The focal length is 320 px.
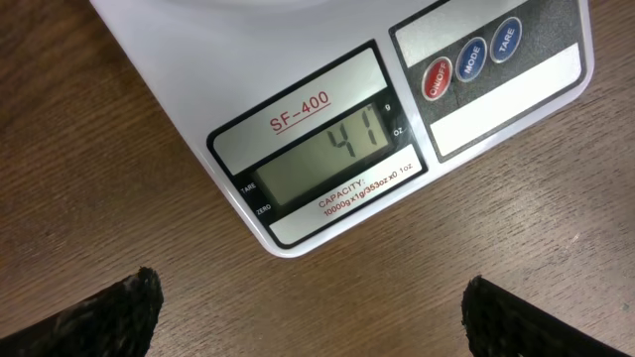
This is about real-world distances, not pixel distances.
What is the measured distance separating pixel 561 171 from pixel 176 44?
0.177 meters

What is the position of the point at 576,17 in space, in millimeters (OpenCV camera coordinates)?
(96, -60, 119)

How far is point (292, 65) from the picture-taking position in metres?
0.108

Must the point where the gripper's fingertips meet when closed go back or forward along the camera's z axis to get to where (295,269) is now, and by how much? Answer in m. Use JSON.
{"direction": "forward", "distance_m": 0.057}

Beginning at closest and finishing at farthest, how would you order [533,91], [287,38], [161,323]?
[287,38] < [533,91] < [161,323]

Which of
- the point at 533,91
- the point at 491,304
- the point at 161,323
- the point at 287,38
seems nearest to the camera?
the point at 491,304

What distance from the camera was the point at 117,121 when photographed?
12.7 cm

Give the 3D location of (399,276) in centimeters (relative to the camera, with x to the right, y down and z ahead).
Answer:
(4.0, 4.8, 16.0)

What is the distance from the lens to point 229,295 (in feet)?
0.499

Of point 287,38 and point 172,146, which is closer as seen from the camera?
point 287,38

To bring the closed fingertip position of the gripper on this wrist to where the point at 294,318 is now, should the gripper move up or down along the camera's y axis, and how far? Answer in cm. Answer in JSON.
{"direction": "down", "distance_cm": 3.6}

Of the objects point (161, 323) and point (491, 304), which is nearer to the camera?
point (491, 304)

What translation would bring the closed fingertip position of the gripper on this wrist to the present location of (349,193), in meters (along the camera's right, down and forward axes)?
(0.013, -0.028, 0.033)

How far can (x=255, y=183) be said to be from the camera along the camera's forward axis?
120mm

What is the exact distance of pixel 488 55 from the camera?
11.8 centimetres

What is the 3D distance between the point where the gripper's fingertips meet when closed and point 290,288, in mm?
64

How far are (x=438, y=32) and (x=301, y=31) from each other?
0.158 ft

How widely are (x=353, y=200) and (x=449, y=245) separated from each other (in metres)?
0.064

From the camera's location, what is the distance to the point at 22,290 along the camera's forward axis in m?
0.140

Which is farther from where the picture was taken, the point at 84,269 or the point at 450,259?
the point at 450,259

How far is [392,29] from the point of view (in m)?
0.109

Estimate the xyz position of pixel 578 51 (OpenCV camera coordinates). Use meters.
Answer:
(0.101, -0.050, 0.123)

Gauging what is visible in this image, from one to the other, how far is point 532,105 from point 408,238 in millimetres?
77

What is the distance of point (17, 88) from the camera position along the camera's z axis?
0.395 feet

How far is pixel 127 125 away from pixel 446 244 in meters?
0.153

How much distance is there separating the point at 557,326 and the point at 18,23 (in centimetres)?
18.5

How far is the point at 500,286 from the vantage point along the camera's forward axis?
0.554 feet
